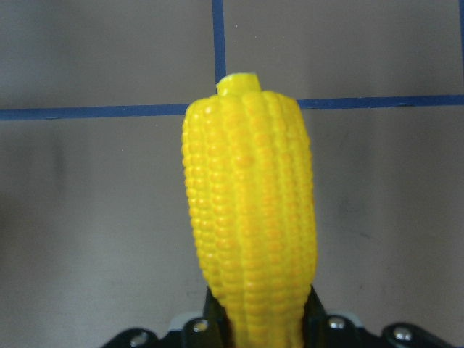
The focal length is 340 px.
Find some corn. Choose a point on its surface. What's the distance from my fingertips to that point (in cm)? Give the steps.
Where the fingertips would meet: pixel (258, 296), depth: about 16.0 cm
Corn: pixel (247, 154), depth: about 11.6 cm
Forward = object depth - fingertip depth = 11.6 - 16.0 = -4.4 cm
Right of the fingertips: about -0.7 cm
Down from the fingertips: about -6.5 cm
Total distance = sqrt(forward^2 + right^2 + down^2) = sqrt((-4.4)^2 + (-0.7)^2 + (-6.5)^2) = 7.9 cm
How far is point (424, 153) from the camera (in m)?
0.311
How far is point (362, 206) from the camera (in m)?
0.309
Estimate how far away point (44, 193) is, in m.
0.303
